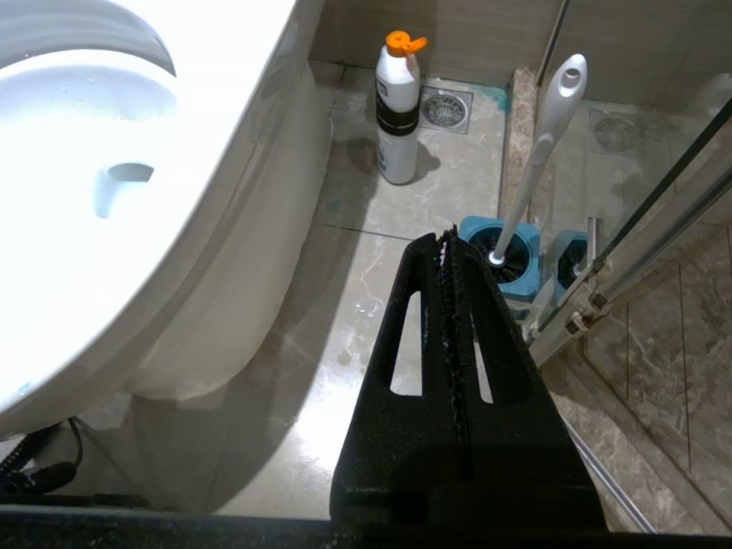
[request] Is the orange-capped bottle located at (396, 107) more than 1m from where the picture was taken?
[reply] no
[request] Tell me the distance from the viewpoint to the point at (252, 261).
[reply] around 0.655m
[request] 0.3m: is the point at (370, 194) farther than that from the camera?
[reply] yes
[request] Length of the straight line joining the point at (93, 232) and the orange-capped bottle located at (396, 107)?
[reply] around 0.421m
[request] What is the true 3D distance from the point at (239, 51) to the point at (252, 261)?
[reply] around 0.294m
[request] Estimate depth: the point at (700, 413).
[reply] around 0.640m
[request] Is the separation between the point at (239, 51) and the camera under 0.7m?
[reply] yes
